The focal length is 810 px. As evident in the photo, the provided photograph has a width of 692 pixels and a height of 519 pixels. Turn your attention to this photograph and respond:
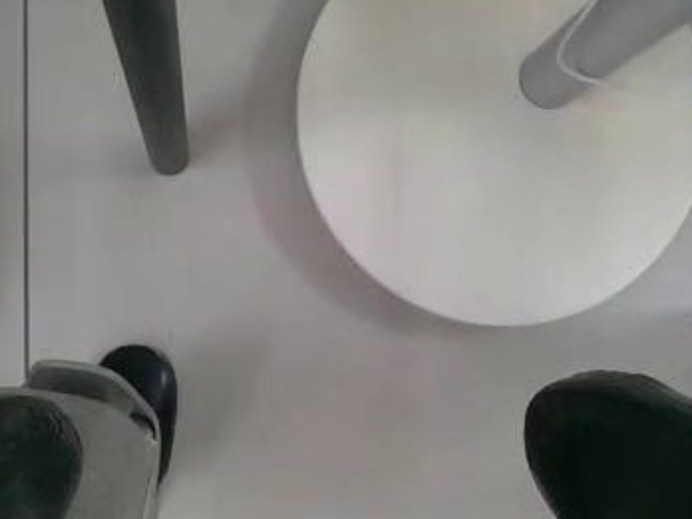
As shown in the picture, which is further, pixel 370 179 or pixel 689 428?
pixel 370 179

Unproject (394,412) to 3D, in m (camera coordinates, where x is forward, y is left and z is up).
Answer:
(0.624, -0.037, -0.119)

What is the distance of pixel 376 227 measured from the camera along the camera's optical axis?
1.922 ft

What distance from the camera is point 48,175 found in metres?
0.597

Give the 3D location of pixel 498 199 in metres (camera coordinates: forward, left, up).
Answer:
(0.596, -0.106, 0.041)

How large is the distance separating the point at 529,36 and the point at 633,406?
1.855 ft

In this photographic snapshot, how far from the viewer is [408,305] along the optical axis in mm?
630

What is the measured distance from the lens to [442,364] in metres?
0.630

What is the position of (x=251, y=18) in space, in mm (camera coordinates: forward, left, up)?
(632, 74, 184)

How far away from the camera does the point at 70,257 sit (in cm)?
59.4

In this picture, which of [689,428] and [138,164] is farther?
[138,164]

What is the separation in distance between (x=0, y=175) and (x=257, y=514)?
12.84 inches

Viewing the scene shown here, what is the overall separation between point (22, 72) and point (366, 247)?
29.6cm

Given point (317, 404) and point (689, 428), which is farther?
point (317, 404)

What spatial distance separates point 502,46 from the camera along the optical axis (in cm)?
61.4

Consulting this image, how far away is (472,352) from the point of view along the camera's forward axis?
2.077ft

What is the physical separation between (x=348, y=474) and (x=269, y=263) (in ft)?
0.573

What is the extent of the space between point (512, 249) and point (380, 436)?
0.562 feet

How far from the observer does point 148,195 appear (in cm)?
60.8

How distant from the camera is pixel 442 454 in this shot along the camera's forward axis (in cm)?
62.7

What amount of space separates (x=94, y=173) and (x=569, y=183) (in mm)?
351
